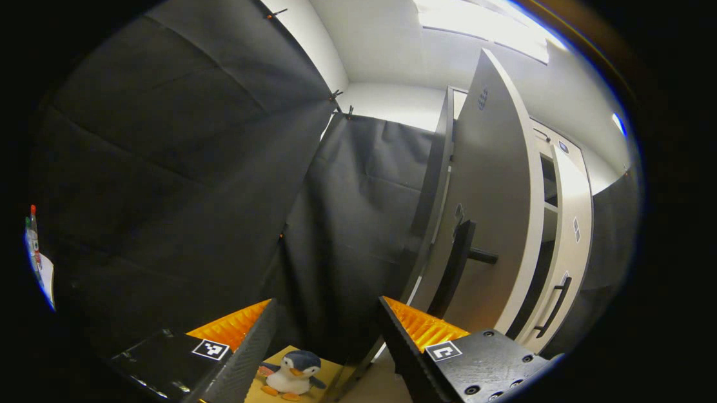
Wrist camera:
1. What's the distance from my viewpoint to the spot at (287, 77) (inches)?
24.7
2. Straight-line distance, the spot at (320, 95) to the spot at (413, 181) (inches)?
26.1
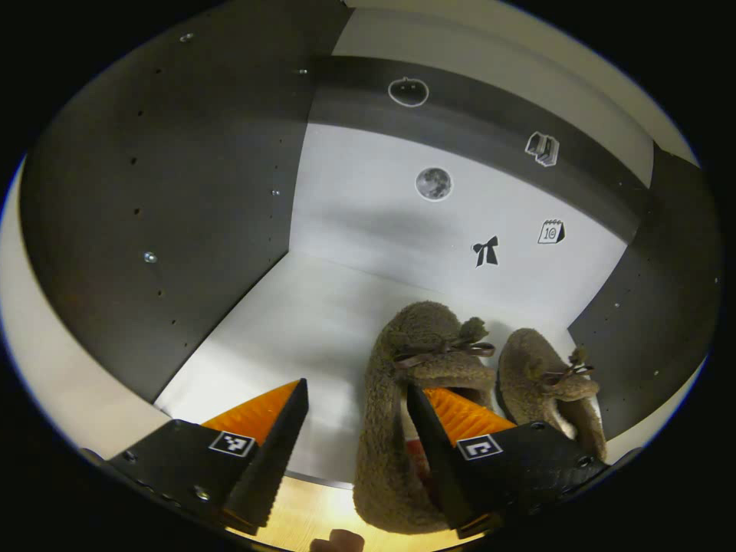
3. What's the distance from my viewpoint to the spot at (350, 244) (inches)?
12.0
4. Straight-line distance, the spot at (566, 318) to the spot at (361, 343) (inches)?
13.8
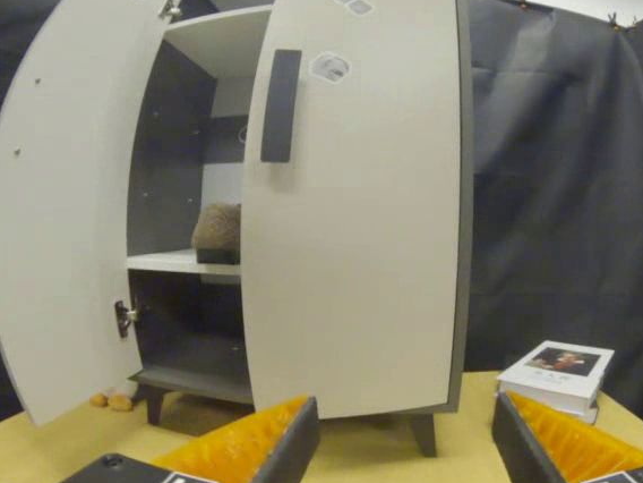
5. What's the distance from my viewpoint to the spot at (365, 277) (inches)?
16.5
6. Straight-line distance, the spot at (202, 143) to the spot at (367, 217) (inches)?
19.6
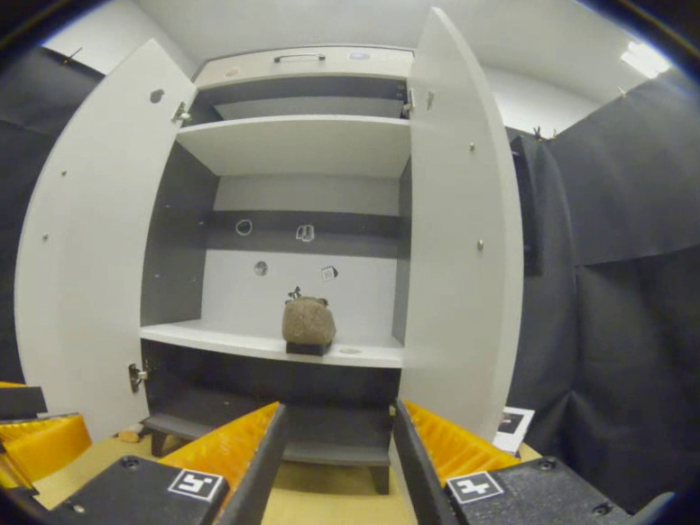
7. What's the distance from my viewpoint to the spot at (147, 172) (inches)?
15.9
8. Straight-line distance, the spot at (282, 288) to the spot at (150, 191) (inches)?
15.6
